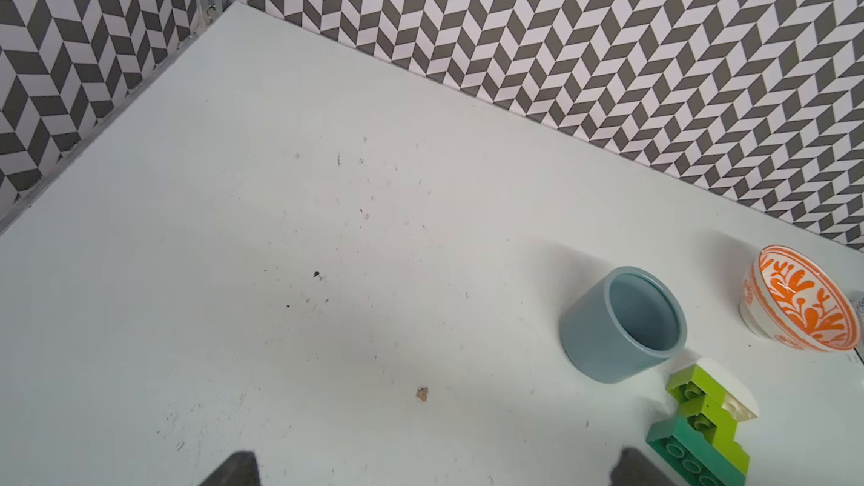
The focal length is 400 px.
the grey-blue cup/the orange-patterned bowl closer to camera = the grey-blue cup
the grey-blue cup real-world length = 0.100 m
